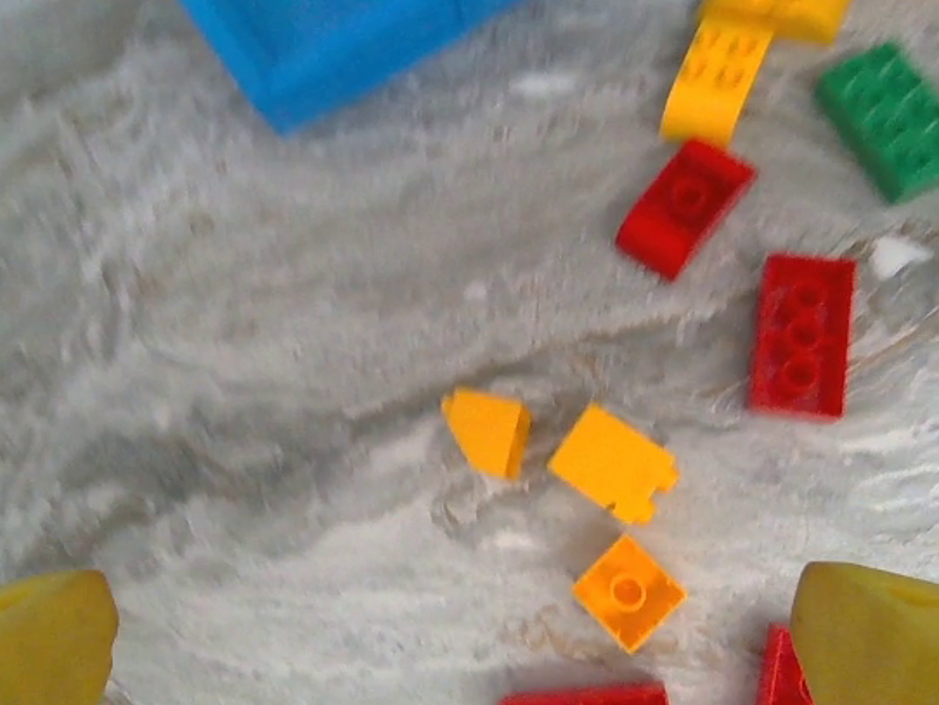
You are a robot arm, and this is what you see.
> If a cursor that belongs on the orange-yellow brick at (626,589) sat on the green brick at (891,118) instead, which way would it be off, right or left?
right
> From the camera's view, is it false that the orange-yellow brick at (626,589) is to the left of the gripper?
yes
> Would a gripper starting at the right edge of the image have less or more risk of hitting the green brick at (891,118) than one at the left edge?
more
